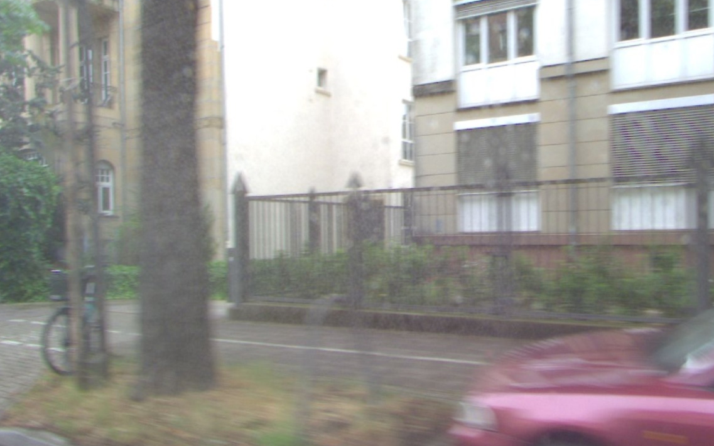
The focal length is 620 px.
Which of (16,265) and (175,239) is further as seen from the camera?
(16,265)

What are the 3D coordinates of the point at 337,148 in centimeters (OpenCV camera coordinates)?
(-69, -282, 2484)

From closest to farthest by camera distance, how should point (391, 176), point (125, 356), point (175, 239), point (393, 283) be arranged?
point (175, 239) → point (125, 356) → point (393, 283) → point (391, 176)

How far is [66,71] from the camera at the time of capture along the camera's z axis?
19.8ft

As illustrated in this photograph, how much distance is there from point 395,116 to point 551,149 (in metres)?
10.7

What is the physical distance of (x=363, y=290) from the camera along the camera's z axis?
947cm

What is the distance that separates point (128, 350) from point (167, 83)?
4011mm

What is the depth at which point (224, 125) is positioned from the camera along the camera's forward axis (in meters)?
20.5

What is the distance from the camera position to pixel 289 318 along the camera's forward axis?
1013 cm

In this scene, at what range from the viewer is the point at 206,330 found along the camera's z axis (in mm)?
5507

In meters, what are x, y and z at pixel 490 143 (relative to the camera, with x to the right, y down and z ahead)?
(3.21, -1.84, 14.53)

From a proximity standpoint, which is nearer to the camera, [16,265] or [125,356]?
[125,356]

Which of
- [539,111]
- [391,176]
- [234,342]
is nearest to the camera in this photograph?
[234,342]

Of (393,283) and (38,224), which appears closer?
(393,283)

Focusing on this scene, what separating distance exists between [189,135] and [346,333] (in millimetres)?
4127

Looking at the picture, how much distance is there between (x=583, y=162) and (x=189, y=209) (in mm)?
10029

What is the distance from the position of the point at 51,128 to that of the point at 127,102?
138 inches

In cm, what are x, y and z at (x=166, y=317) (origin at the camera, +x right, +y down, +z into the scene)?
(-156, 76, 537)

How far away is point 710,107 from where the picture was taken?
11611 millimetres

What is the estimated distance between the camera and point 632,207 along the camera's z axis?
12626 mm

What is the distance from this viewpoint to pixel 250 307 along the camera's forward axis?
419 inches

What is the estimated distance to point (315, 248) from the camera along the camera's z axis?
1186cm

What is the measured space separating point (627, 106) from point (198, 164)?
10.1 m
